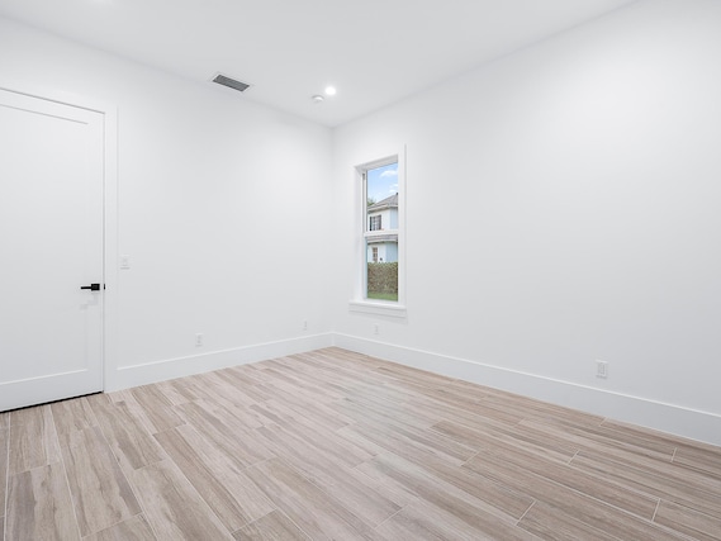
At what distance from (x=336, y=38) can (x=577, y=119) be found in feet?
6.56

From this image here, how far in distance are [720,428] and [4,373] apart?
190 inches

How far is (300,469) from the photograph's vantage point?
1.97m

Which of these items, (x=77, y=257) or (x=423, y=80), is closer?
(x=77, y=257)

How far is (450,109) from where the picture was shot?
3.69m

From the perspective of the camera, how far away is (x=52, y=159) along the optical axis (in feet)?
9.29

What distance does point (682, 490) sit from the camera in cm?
185

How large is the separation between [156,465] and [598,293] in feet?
10.2

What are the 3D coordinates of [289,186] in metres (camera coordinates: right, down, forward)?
(-0.88, -1.02, 4.49)

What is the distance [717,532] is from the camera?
5.17ft

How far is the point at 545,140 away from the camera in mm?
3063

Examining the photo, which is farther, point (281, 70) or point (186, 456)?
point (281, 70)

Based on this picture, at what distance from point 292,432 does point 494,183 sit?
2.67m

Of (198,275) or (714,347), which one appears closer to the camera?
(714,347)

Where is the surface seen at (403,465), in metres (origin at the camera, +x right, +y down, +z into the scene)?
(0.23, 1.07, 2.03)

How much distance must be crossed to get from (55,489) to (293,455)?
116 centimetres

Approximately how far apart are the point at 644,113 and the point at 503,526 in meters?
2.72

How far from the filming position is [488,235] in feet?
11.2

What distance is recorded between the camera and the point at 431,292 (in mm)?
3849

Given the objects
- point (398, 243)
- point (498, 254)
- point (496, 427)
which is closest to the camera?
point (496, 427)

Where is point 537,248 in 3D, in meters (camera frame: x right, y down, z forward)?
(1.46, -0.18, 3.10)

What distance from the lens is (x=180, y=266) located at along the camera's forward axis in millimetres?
3566

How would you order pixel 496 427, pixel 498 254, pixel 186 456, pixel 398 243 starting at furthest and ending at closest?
pixel 398 243, pixel 498 254, pixel 496 427, pixel 186 456
